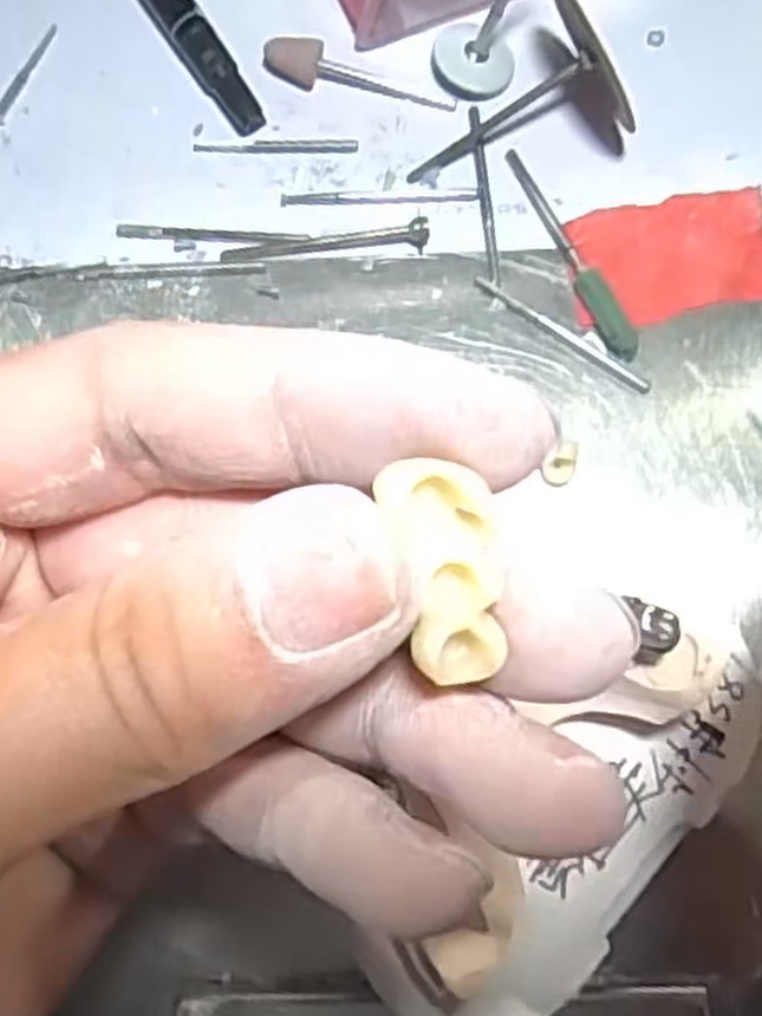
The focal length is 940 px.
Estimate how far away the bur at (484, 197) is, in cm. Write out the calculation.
Opposite edges: (473, 107), (496, 285)
Actual size ≈ 4.0 cm
Size in pixels = √((496 - 473)² + (285 - 107)²) = 179 px
Depth = focal length · actual size / size in pixels = 940 · 4.0 / 179 = 21.0 cm
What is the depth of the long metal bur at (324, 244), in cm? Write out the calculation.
Opposite edges: (222, 262), (429, 227)
Actual size ≈ 4.7 cm
Size in pixels = √((429 - 222)² + (262 - 227)²) = 210 px
Depth = focal length · actual size / size in pixels = 940 · 4.7 / 210 = 21.0 cm
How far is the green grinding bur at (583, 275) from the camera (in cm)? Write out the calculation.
Opposite edges: (507, 151), (633, 359)
Actual size ≈ 5.3 cm
Size in pixels = √((633 - 507)² + (359 - 151)²) = 243 px
Depth = focal length · actual size / size in pixels = 940 · 5.3 / 243 = 20.5 cm
